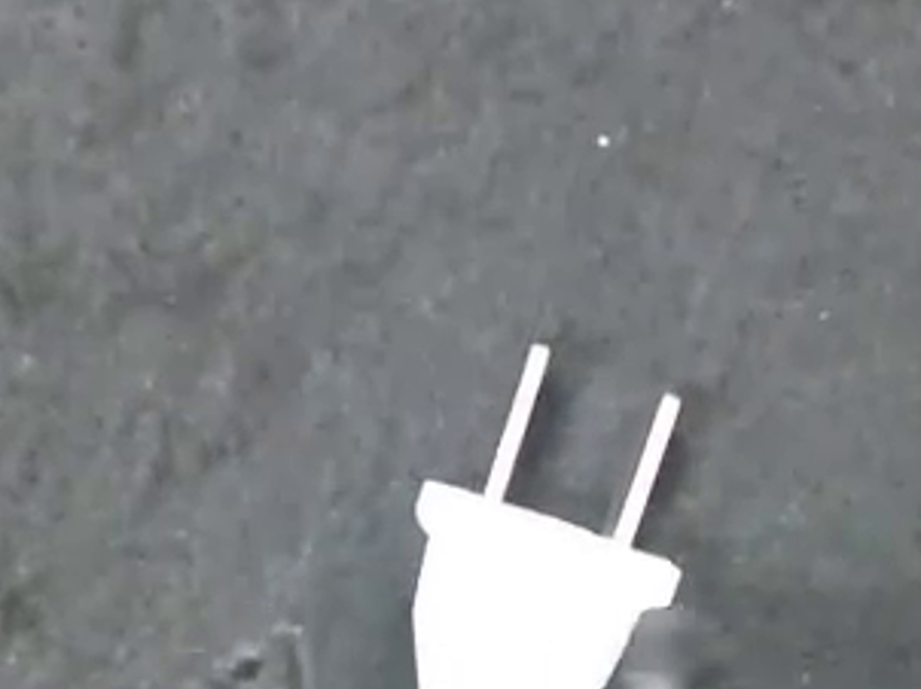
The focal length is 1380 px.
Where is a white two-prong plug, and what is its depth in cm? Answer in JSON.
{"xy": [529, 605], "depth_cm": 12.8}
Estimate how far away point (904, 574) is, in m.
0.138
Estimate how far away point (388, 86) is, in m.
0.133
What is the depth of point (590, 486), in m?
0.136
